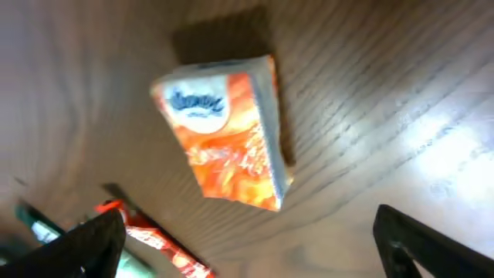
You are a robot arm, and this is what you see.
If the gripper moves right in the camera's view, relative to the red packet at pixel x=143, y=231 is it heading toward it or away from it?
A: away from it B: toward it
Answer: A
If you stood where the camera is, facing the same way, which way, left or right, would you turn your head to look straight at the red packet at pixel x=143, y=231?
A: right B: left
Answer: B
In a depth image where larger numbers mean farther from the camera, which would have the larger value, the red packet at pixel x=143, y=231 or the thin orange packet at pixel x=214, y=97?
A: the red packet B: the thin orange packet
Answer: A
